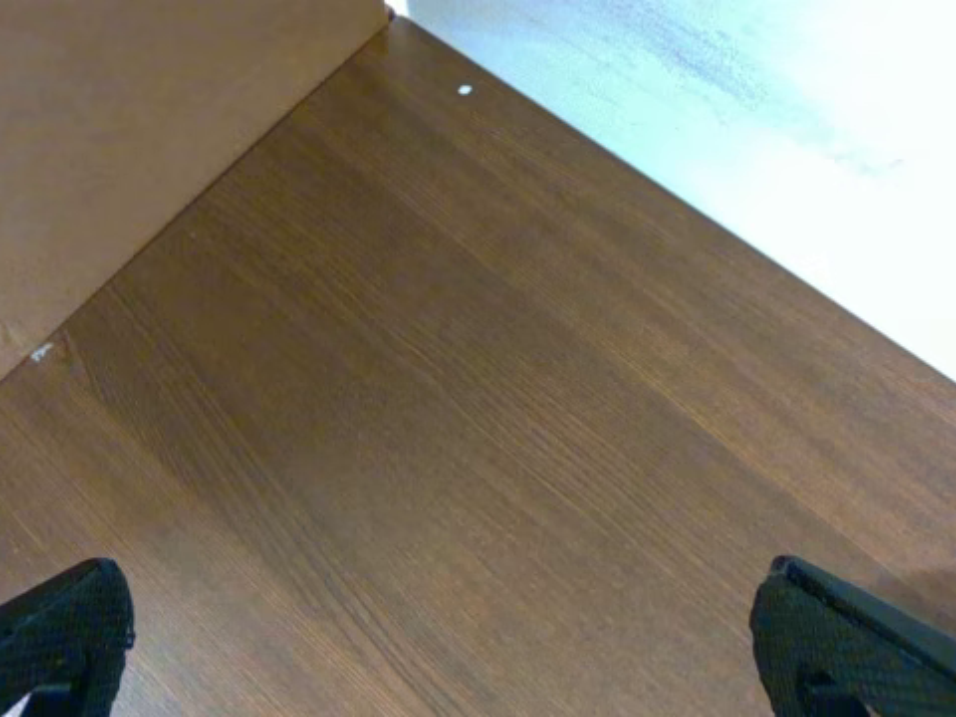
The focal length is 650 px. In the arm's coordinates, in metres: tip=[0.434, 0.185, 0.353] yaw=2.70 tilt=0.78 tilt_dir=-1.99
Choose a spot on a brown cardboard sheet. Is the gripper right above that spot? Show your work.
Brown cardboard sheet: at (28, 122)
Going straight down, the gripper lands at: (464, 581)
Gap right in the picture ≈ -0.267 m
Gap up in the picture ≈ 0.263 m
Picture right, in the arm's axes = (cos(yaw), sin(yaw)) = (cos(2.70), sin(2.70)) = (-0.904, 0.427)
Picture up, in the arm's axes = (-sin(yaw), cos(yaw)) = (-0.427, -0.904)
Move = gap right · picture right + gap up · picture up = -0.267 · (-0.904, 0.427) + 0.263 · (-0.427, -0.904) = (0.129, -0.352) m
Target = tip + move = (0.434, 0.185) + (0.129, -0.352) = (0.563, -0.167) m
Length of the move = √(0.129² + (-0.352)²) = 0.375 m
Lined up (within 0.02 m)? 0.375 ≥ 0.02, so no
